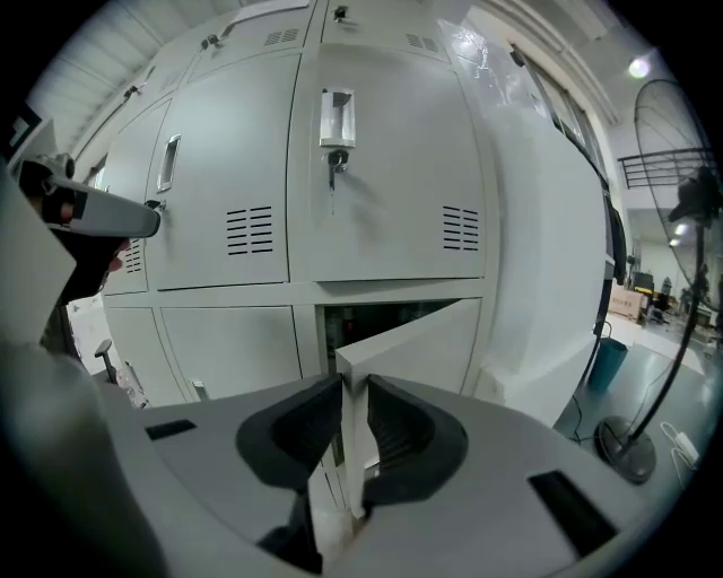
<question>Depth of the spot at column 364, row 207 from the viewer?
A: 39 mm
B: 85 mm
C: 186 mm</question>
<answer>C</answer>
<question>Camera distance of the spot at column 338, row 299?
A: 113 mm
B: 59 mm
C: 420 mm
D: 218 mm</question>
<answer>D</answer>
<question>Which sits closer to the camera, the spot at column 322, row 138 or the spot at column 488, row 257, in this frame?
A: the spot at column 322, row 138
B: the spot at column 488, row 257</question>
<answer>A</answer>
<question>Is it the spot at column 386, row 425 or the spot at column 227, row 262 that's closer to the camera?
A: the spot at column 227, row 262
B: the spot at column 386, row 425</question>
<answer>B</answer>
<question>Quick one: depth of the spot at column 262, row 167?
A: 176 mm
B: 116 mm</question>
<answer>A</answer>
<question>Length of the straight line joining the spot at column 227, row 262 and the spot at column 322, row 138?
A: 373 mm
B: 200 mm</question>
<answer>B</answer>
